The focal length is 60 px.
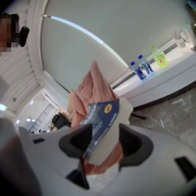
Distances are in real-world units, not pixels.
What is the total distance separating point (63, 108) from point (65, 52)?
2.91 meters

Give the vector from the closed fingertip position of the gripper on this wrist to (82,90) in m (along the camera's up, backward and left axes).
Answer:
(0.129, -0.537, 0.179)

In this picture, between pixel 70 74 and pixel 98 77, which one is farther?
pixel 70 74

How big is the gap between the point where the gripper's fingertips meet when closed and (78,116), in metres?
0.64

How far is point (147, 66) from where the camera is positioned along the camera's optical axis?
335 millimetres

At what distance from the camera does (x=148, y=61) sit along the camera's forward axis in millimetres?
321

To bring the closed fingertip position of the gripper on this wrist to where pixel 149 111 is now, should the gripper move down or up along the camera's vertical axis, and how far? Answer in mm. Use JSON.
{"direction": "down", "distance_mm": 121}

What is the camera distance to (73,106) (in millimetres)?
752

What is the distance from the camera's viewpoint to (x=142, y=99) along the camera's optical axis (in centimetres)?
55.5

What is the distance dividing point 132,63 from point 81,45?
703 millimetres

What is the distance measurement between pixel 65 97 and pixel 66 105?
0.61m

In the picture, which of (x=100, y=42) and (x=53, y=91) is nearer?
(x=100, y=42)

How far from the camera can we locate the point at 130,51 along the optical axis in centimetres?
41.9

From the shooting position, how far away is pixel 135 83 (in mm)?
528

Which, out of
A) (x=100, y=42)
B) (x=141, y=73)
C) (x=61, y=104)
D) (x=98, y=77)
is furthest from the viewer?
(x=61, y=104)

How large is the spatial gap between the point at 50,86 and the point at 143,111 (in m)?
2.51

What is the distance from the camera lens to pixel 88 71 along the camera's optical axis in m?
0.89

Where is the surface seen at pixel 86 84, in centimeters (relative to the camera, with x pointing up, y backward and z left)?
(13.8, -57.6, 12.0)

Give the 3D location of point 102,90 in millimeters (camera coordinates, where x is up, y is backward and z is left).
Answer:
(42, -307, -26)

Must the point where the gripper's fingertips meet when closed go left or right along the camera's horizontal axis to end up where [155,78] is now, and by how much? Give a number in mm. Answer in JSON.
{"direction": "right", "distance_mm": 474}

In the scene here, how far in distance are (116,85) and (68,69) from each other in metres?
0.97

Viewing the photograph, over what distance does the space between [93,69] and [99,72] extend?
72 millimetres

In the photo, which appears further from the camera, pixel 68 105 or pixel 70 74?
pixel 68 105

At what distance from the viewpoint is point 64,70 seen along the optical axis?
1135 millimetres

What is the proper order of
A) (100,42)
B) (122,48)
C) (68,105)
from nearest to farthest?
(122,48), (100,42), (68,105)

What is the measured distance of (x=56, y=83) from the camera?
5.570 ft

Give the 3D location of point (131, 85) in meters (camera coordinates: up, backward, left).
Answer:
(0.134, -0.574, -0.373)
